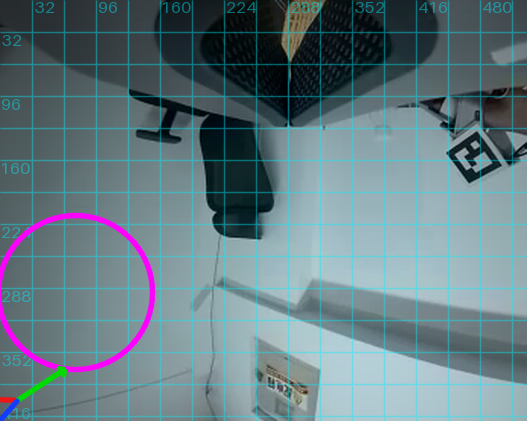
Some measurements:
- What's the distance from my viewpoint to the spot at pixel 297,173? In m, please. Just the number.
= 1.051
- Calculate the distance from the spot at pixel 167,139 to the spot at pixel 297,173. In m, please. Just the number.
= 0.714
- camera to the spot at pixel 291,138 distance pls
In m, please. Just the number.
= 1.098
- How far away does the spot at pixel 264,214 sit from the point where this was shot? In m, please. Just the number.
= 1.192
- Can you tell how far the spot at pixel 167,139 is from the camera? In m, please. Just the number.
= 1.177
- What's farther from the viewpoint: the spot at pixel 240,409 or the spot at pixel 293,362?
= spot at pixel 240,409
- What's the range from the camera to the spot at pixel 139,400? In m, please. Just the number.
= 1.073
